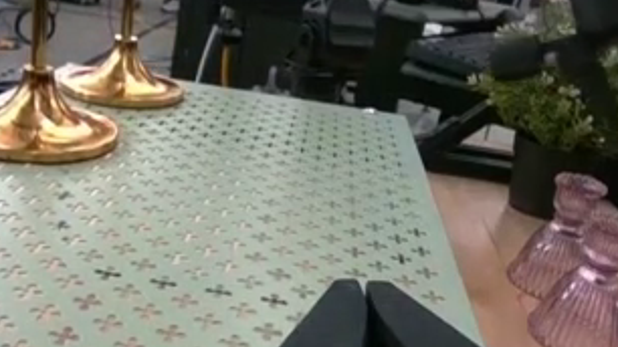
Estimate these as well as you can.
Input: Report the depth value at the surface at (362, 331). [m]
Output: 0.084 meters.
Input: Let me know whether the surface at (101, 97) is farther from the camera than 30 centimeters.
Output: Yes.
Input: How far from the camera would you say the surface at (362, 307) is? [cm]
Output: 9.4 centimeters.
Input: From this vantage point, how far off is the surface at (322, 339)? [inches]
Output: 3.2 inches.
